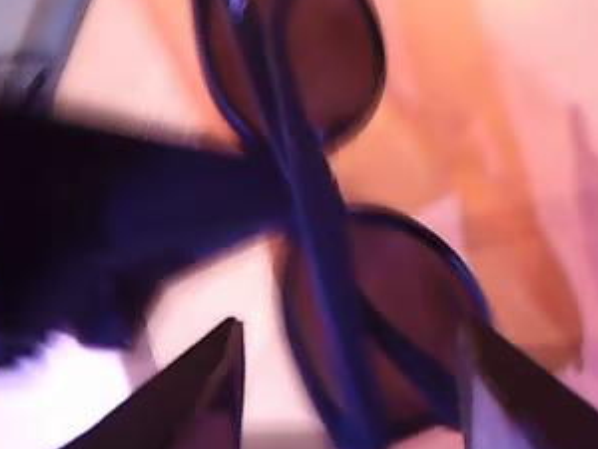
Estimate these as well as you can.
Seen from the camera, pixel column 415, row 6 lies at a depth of 0.304 meters.
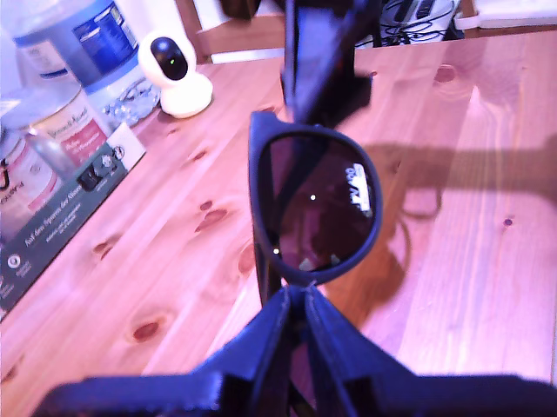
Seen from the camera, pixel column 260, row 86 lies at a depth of 0.609 meters.
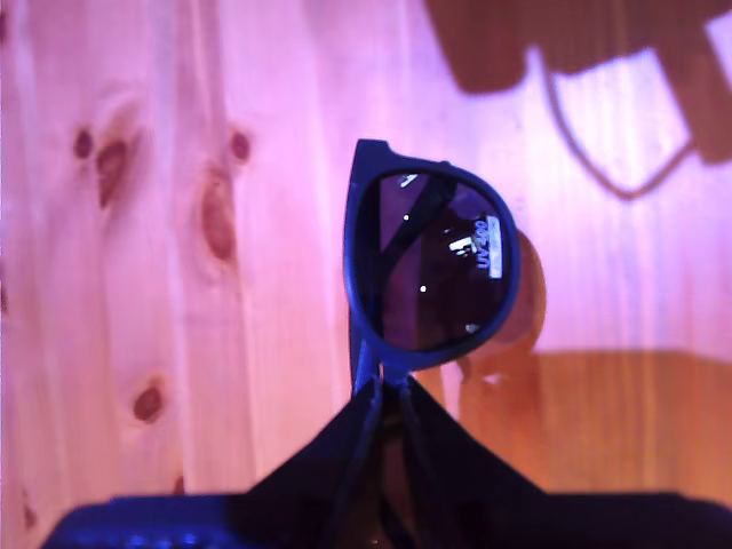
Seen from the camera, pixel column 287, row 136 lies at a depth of 0.241 meters.
